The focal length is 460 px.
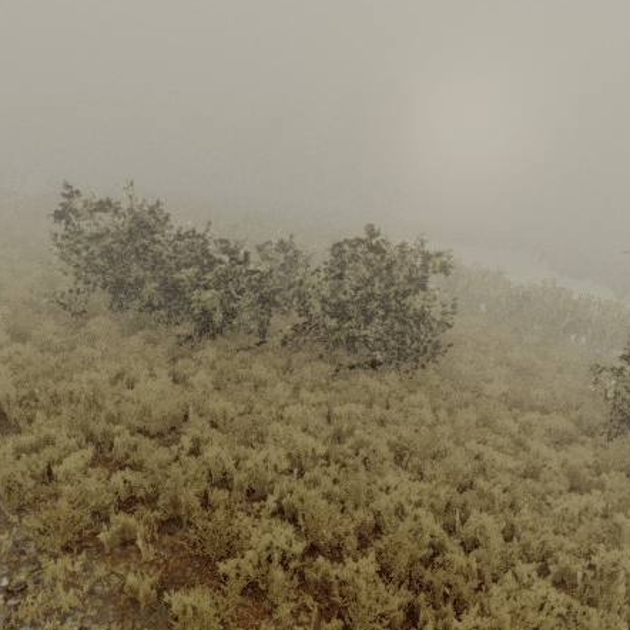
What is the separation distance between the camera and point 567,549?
5.99 m

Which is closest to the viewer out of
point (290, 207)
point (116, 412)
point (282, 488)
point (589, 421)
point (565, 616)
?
point (565, 616)

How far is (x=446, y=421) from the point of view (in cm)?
888

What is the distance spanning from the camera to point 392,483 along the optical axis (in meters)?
6.54

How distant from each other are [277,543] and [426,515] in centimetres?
225

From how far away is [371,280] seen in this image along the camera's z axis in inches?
427

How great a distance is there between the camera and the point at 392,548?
5649 mm

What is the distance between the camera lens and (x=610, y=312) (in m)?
16.7

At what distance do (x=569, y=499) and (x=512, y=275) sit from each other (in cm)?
3244

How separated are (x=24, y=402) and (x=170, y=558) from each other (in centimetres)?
433

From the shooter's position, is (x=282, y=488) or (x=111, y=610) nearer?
(x=111, y=610)

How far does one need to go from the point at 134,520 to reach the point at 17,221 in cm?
2422

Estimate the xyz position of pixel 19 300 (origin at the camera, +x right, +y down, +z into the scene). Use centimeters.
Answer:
(-783, -37, 1237)

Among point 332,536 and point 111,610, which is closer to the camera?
point 111,610

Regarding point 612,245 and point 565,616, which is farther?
point 612,245

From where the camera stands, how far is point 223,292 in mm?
10810

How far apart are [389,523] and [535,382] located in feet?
22.4

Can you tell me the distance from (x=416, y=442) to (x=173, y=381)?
5.42 m

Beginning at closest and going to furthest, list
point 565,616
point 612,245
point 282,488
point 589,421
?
point 565,616 → point 282,488 → point 589,421 → point 612,245

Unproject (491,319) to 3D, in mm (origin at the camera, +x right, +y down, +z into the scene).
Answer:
(7013, 226, 17916)

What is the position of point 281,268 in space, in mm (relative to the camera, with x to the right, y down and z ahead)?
(-1001, -1389, 14045)
